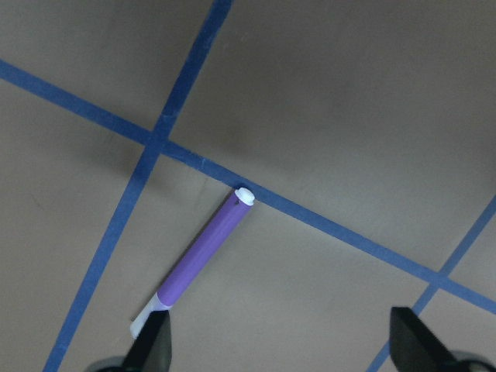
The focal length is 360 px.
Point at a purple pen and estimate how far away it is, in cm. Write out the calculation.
Position in the image: (238, 203)
Endpoints: (183, 257), (200, 271)
Size in pixels = √((200 - 183)² + (271 - 257)²) = 22 px
Physical size ≈ 1.5 cm
Distance = focal length × physical size / size in pixels = 360 × 1.5 / 22 = 24.5 cm
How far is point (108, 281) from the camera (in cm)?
25.2
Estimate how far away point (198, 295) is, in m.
0.26
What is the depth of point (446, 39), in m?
0.23
